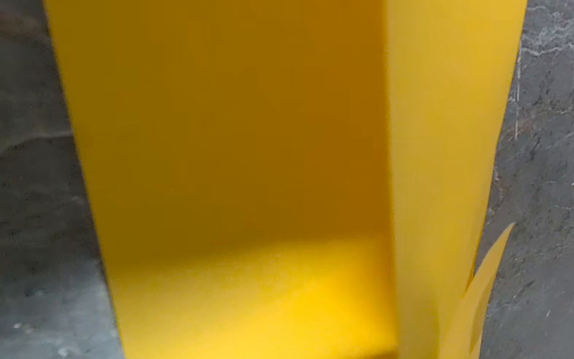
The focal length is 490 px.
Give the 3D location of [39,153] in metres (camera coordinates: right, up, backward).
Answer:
(-0.034, 0.004, -0.082)

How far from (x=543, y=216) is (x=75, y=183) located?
0.487 feet

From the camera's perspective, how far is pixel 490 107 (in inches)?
4.59

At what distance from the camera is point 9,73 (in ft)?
0.247

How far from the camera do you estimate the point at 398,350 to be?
9.4 cm

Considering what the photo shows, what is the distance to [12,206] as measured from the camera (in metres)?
0.084

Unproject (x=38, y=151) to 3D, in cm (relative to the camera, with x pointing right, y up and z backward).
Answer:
(-3.4, 0.4, -8.2)

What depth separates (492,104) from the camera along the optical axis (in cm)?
11.7

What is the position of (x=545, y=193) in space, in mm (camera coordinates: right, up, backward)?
(92, -5, -159)

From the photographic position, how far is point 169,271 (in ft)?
0.302

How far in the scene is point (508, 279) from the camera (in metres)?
0.173

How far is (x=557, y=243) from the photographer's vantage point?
18.2 cm

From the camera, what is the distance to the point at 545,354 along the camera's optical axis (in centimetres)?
22.9
